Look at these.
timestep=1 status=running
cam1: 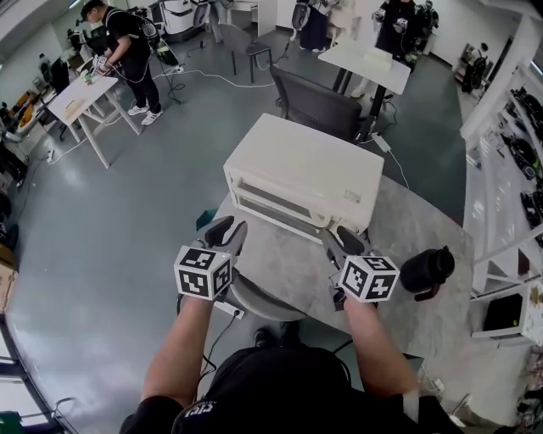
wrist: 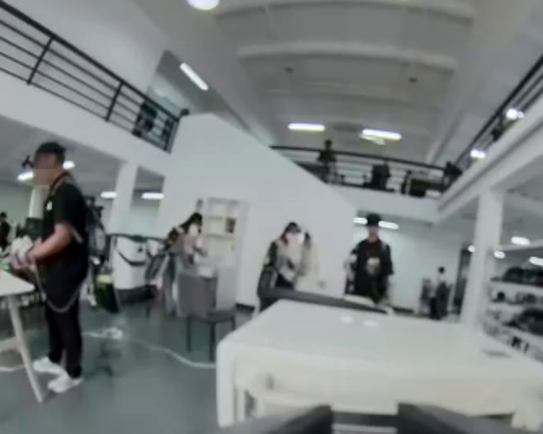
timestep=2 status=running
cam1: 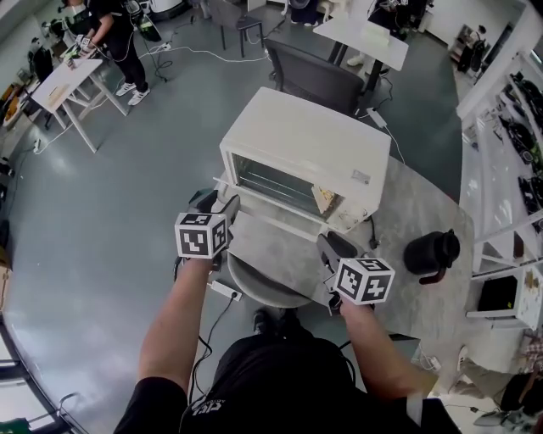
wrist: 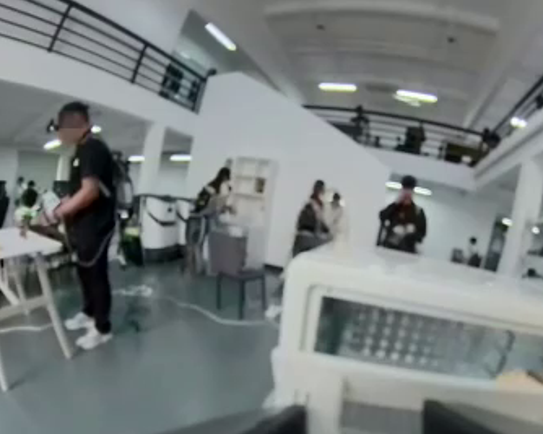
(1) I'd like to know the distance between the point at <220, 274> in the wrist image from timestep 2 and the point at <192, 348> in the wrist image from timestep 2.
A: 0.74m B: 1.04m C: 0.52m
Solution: A
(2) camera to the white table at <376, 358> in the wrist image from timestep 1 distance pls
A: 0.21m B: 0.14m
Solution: A
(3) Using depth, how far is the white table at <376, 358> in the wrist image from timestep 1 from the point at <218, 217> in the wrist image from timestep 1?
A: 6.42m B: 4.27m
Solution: B
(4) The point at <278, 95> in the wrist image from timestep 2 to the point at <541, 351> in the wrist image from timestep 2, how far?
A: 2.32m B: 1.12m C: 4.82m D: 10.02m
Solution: C
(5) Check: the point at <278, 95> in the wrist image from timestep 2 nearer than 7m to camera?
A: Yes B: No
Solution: A
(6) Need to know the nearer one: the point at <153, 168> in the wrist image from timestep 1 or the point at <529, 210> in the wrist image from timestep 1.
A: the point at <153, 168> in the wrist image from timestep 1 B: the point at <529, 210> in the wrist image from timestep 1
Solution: B
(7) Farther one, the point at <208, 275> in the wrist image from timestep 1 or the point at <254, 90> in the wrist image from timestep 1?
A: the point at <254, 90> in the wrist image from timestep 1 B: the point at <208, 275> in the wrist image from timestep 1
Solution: A
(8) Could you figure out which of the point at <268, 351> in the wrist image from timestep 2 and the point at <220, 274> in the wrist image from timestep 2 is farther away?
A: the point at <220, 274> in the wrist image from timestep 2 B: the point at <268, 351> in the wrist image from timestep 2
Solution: A
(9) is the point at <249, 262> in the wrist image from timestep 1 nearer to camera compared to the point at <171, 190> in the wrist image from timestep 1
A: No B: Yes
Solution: B
